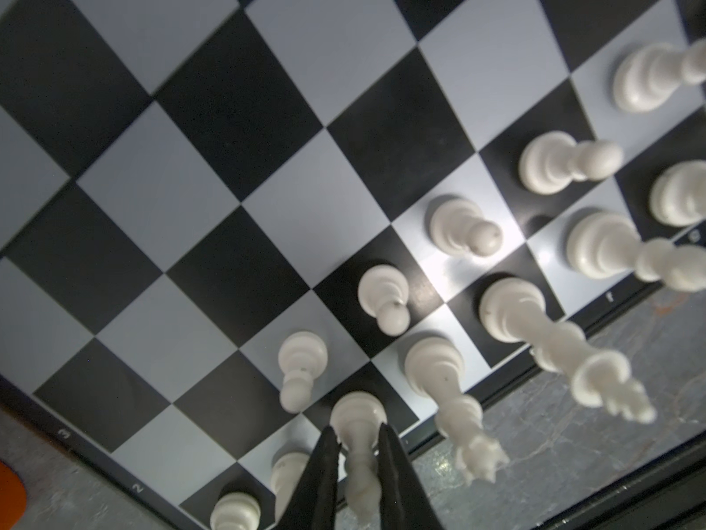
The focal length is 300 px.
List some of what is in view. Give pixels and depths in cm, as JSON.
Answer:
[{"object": "board", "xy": [195, 192], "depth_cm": 8.6}]

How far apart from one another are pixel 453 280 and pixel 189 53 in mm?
94

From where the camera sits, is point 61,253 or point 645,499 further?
point 645,499

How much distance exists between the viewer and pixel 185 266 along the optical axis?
3.58 inches

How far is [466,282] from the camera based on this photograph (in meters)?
0.10

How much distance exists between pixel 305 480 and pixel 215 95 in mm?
93

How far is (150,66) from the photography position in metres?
0.08

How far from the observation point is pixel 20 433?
0.12 metres

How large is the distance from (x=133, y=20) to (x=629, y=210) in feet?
0.49

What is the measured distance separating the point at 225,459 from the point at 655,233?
0.17 metres

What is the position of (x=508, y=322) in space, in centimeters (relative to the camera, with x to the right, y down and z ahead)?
(4.7, 1.6, 8.8)

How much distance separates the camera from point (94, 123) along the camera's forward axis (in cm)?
8.0

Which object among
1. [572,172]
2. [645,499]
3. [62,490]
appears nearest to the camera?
[572,172]

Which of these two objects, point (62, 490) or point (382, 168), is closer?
point (382, 168)

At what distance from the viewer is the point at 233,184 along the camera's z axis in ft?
0.28

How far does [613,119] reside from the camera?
86 mm

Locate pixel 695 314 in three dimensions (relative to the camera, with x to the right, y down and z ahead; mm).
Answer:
(148, 20, 124)

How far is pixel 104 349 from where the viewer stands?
9.7 centimetres
